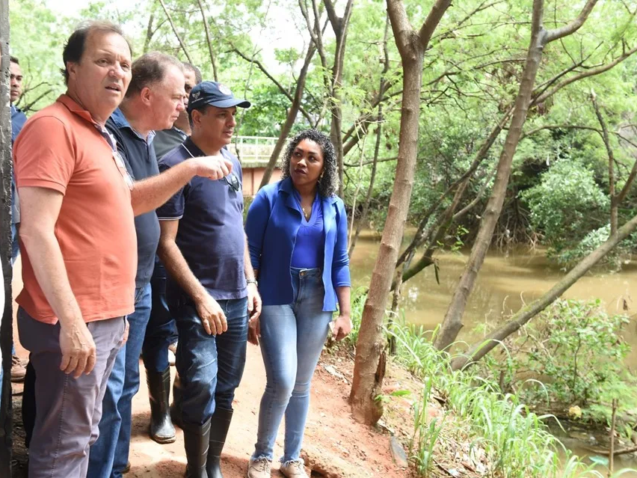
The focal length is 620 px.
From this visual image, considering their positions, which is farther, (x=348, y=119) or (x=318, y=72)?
(x=348, y=119)

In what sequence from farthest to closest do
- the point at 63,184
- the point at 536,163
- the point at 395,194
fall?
the point at 536,163 → the point at 395,194 → the point at 63,184

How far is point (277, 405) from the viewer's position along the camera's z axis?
3.00 metres

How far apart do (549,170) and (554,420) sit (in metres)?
10.4

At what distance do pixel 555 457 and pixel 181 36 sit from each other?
28.0ft

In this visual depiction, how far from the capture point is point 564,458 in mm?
7477

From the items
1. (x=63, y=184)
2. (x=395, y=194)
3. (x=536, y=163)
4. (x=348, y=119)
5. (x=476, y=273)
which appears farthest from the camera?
(x=536, y=163)

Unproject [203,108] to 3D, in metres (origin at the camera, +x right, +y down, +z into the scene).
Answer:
(-0.50, -0.56, 2.69)

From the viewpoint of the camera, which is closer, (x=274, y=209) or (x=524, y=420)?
(x=274, y=209)

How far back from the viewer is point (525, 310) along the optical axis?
7.36 metres

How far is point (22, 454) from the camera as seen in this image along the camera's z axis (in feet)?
8.60

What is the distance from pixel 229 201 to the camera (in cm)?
274

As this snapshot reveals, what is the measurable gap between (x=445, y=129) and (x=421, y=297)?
416cm

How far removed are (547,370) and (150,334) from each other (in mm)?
6984

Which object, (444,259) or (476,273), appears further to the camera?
(444,259)

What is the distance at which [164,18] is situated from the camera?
37.8ft

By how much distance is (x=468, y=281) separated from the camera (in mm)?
6982

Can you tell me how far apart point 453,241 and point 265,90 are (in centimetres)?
670

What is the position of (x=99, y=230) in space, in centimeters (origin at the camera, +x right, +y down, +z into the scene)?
(-69, -3, 196)

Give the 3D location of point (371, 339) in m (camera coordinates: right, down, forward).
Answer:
(0.38, 0.73, 4.46)

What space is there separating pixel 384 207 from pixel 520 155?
4322mm

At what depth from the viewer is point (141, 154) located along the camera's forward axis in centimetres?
250

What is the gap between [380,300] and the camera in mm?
4440
